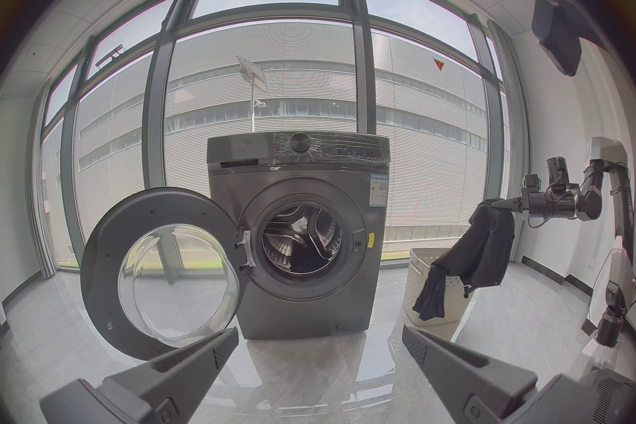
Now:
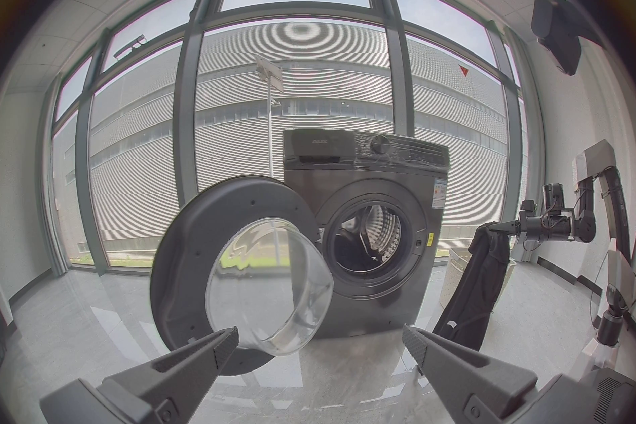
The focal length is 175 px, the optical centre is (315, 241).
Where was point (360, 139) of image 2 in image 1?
[278, 139]
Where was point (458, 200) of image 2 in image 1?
[431, 198]
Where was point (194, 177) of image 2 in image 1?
[164, 181]
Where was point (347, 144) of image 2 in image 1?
[265, 146]
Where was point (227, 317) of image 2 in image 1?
[136, 308]
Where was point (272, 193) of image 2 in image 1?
[172, 202]
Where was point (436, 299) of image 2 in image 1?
[398, 303]
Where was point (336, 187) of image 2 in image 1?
[258, 189]
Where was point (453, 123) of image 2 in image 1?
[424, 118]
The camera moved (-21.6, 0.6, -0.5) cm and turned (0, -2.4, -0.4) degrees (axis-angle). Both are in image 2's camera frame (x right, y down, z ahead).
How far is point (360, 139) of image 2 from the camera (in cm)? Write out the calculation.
Same point in image 1: (278, 139)
Lens distortion: too large to triangulate
Estimated depth ≈ 47.2 cm
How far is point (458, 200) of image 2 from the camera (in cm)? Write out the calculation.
Same point in image 1: (431, 198)
Lens distortion: too large to triangulate
Estimated depth ≈ 125.3 cm
